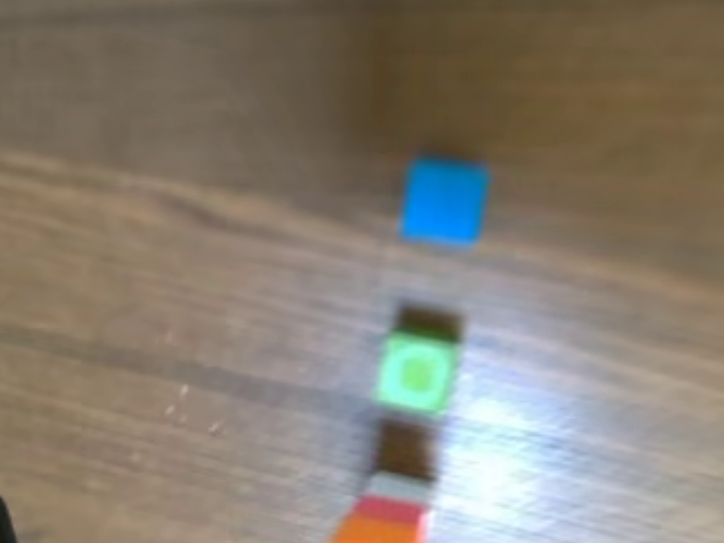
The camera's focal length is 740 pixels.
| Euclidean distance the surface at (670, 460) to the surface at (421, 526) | 10 centimeters |
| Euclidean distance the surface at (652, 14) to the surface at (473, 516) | 20 centimeters |
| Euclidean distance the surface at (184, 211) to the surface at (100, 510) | 14 centimeters |
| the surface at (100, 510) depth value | 32 centimeters |
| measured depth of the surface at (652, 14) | 27 centimeters |
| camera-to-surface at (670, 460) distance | 27 centimeters |
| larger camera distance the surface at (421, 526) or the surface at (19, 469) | the surface at (19, 469) |
